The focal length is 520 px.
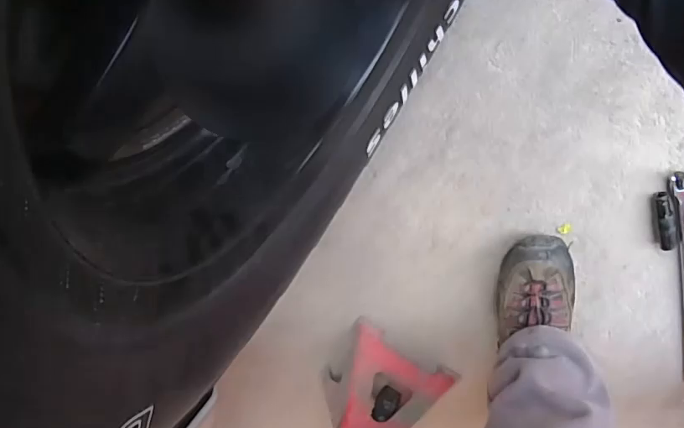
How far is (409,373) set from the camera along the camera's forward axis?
0.754 metres

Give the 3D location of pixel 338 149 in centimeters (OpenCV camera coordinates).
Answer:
(-0.4, -5.7, 46.0)

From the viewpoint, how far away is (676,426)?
26.11 inches

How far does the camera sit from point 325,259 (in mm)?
797

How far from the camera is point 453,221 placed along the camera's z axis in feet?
2.263

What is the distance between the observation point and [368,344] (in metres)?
0.779

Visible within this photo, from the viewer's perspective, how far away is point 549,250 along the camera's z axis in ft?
2.008

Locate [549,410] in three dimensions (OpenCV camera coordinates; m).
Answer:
(0.232, 0.221, 0.520)

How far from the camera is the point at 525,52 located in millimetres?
571

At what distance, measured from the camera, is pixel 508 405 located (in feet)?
1.819

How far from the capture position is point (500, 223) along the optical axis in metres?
0.666

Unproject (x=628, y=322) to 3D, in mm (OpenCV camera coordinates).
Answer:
(408, 150, 645)
